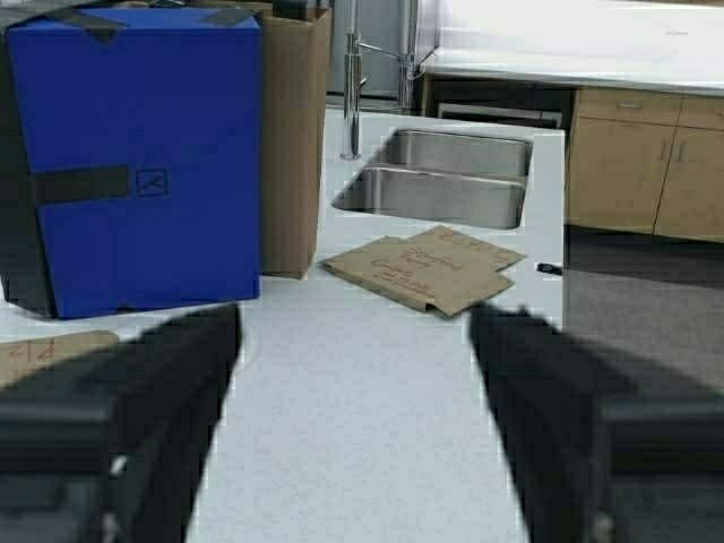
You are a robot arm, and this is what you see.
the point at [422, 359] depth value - 3.3 feet
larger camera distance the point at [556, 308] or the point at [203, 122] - the point at [556, 308]
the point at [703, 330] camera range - 9.6 feet
